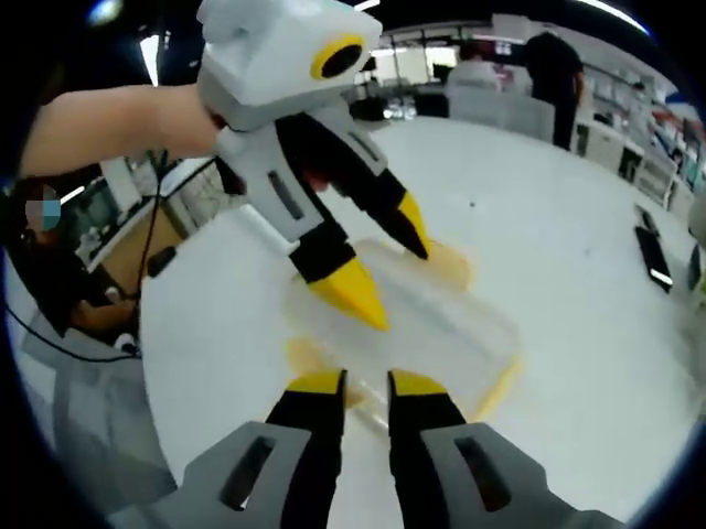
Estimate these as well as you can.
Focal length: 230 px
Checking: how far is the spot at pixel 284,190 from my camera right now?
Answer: 10.2 centimetres
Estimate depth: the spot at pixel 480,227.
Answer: 30.5 centimetres
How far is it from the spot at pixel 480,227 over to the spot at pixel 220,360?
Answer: 39.0 centimetres
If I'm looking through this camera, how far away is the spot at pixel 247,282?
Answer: 31.5 centimetres
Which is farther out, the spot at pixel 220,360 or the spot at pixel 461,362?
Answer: the spot at pixel 220,360
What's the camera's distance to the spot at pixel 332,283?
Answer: 10.9 centimetres
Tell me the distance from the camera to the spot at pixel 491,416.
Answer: 14.7 centimetres
